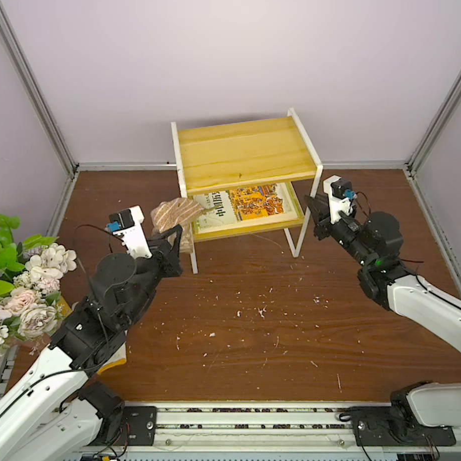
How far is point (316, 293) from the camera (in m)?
0.94
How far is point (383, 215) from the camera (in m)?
0.66
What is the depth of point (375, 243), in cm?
64.7
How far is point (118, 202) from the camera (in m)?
1.16
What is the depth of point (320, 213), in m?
0.78
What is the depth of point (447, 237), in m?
1.11
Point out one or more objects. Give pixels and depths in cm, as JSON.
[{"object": "beige striped cloth", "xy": [168, 214], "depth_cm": 67.8}, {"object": "white metal yellow wood bookshelf", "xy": [247, 177], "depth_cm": 75.3}, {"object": "white work glove", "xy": [119, 357], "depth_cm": 83.9}, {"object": "artificial flower bouquet", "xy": [17, 280], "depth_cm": 64.2}, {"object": "illustrated picture book", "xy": [269, 202], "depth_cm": 91.6}]
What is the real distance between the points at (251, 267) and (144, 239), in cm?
45.4
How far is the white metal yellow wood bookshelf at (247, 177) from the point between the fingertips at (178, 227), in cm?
17.7
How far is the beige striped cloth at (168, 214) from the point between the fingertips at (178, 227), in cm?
4.0
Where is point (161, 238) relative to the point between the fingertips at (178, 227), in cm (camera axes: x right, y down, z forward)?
-2.2, 1.5, -6.6
